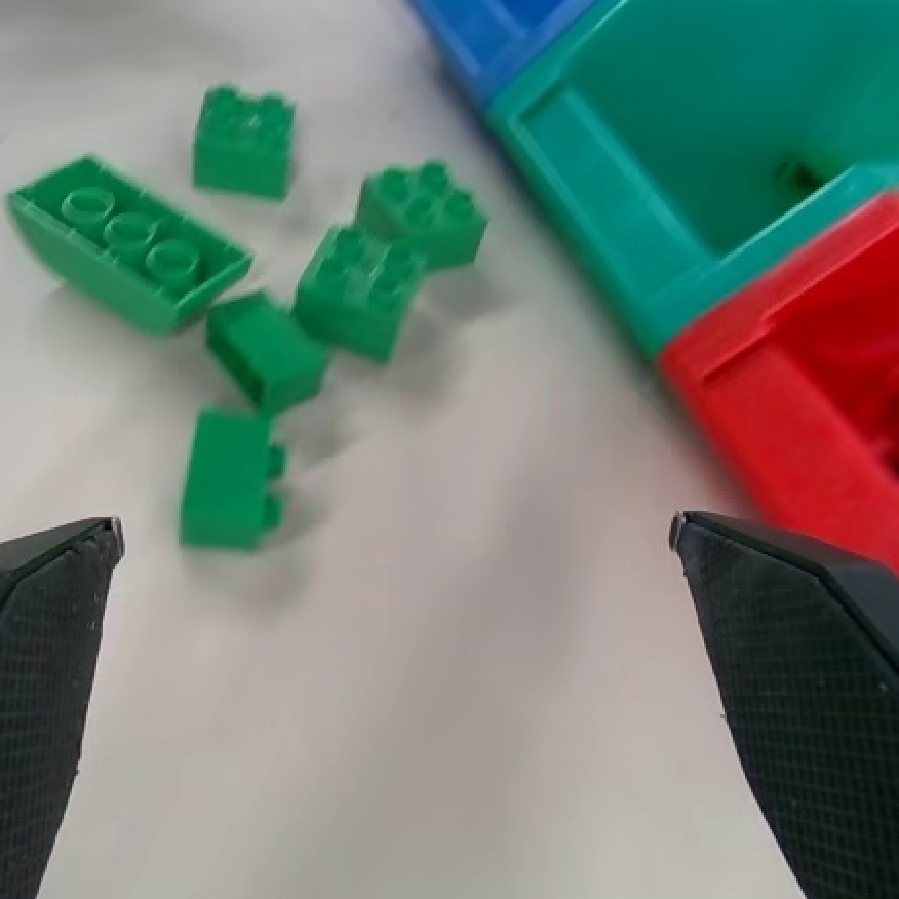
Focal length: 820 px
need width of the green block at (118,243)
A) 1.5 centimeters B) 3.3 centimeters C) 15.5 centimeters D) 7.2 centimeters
B
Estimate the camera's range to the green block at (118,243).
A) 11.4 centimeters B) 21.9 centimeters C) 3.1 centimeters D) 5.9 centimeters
B
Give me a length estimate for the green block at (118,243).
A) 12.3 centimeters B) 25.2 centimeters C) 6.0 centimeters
C
